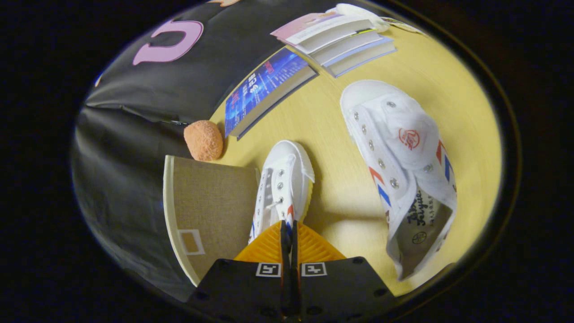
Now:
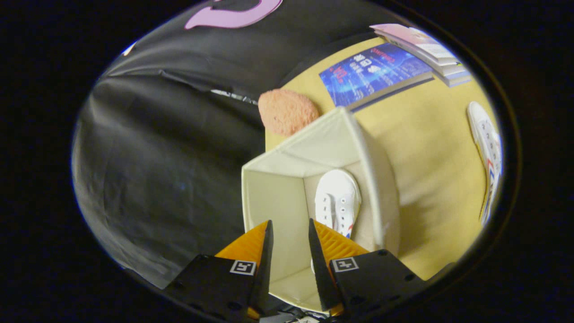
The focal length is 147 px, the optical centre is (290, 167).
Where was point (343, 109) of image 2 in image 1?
[168, 156]
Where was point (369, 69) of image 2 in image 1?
[251, 89]
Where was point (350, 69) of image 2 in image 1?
[241, 93]
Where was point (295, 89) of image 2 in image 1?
[217, 116]
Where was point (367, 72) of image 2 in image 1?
[249, 93]
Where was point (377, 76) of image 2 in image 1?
[253, 96]
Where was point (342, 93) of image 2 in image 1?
[230, 120]
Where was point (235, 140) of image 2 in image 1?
hidden
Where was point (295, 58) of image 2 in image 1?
[222, 84]
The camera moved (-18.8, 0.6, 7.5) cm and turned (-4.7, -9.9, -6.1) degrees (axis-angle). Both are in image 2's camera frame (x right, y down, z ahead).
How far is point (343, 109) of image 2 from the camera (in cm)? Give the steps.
In image 1: (168, 156)
Lens distortion: too large to triangulate
Estimated depth ≈ 10.8 cm
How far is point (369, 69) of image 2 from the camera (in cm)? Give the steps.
In image 1: (251, 89)
Lens distortion: too large to triangulate
Estimated depth ≈ 21.0 cm
